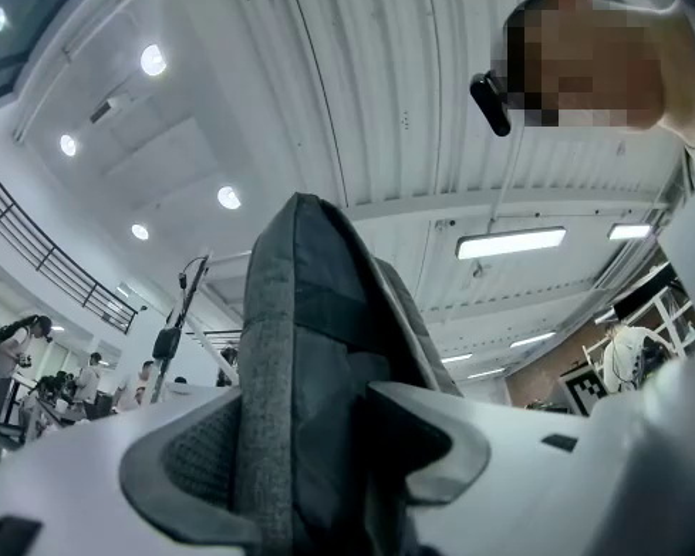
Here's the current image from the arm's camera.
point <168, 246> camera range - 1.84 metres.
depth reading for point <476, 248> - 1.63 metres.
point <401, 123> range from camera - 1.21 metres.
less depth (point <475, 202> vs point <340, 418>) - Point <340, 418>.
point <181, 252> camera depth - 1.92 metres.
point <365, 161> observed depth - 1.40 metres.
